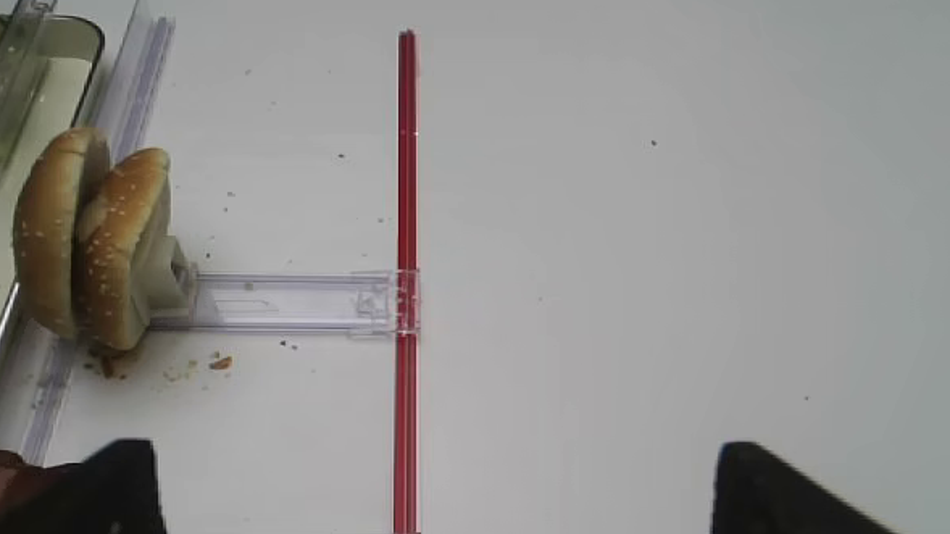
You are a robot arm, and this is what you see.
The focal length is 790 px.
(1) my fingertips and the red strip at (x=405, y=325), less than 400 mm apart? Answer yes or no.
Solution: yes
(2) At what distance from the camera does the sesame bun halves at (x=89, y=242) appear? Report lengths in mm.
Solution: 322 mm
(3) Which way to the sesame bun halves at (x=89, y=242) from the tool tip, left or right?
Solution: left
